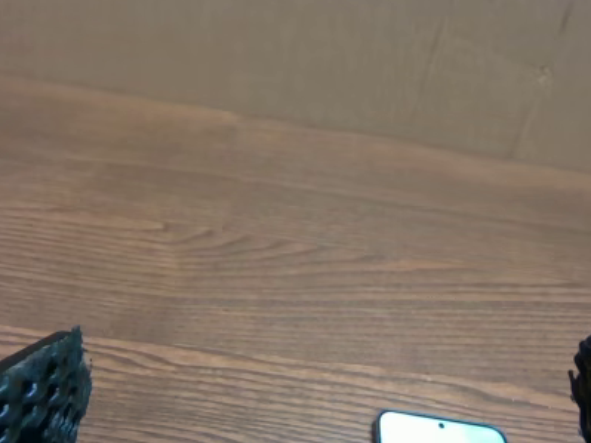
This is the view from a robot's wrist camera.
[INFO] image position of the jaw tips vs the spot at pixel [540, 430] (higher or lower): Higher.
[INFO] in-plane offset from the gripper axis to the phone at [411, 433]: 5.2 cm to the right and 16.7 cm down.
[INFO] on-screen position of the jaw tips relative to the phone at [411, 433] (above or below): Above.
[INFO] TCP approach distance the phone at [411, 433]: 10.9 cm.
